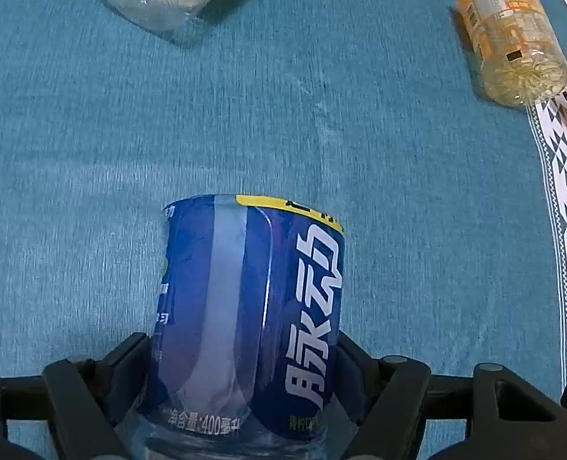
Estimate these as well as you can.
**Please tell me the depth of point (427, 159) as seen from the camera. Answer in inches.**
8.6 inches.

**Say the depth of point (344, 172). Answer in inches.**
8.0 inches.

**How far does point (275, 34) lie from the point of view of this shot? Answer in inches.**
8.3 inches.

